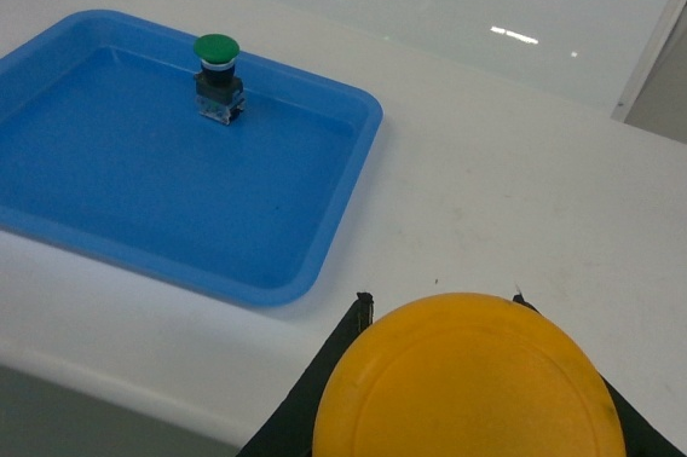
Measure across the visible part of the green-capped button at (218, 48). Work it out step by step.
Physical span ≈ 3.6 cm
Edge pixels: (194, 48), (238, 48)
Apparent span = 238 - 194 = 44 px
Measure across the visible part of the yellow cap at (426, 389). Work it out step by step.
Physical span ≈ 4.0 cm
Edge pixels: (325, 389), (605, 389)
Apparent span = 605 - 325 = 280 px
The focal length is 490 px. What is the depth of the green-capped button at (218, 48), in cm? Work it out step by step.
Distance = focal length * physical span / apparent span = 490 * 3.6 / 44 = 40.1 cm
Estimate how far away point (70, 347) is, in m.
0.310
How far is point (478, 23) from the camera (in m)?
0.607
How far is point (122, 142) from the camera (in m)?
0.419
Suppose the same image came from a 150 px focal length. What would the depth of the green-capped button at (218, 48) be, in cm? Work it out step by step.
Distance = focal length * physical span / apparent span = 150 * 3.6 / 44 = 12.3 cm
